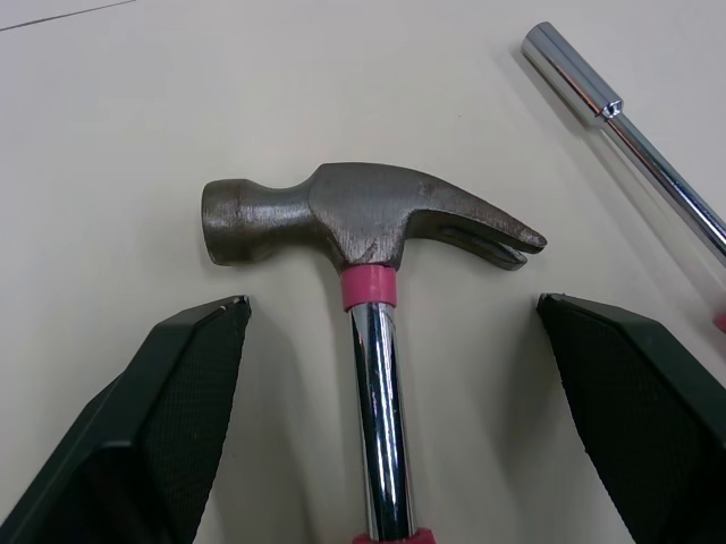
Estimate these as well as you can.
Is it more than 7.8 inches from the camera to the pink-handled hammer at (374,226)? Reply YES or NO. NO
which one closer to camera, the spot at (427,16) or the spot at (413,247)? In the comparison between the spot at (427,16) and the spot at (413,247), the closer to the camera is the spot at (413,247).
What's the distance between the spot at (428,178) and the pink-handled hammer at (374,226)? The 3D distance between the spot at (428,178) and the pink-handled hammer at (374,226) comes to 0.7 inches.
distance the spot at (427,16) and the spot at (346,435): The distance separating the spot at (427,16) and the spot at (346,435) is roughly 5.0 inches.
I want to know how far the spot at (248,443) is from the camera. The depth of the spot at (248,443) is 3.8 inches.
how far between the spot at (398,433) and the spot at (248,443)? The Euclidean distance from the spot at (398,433) to the spot at (248,443) measures 1.3 inches.
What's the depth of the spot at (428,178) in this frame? The depth at the spot at (428,178) is 4.0 inches.
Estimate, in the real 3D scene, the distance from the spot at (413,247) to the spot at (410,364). As the crow flies, the spot at (413,247) to the spot at (410,364) is 1.1 inches.
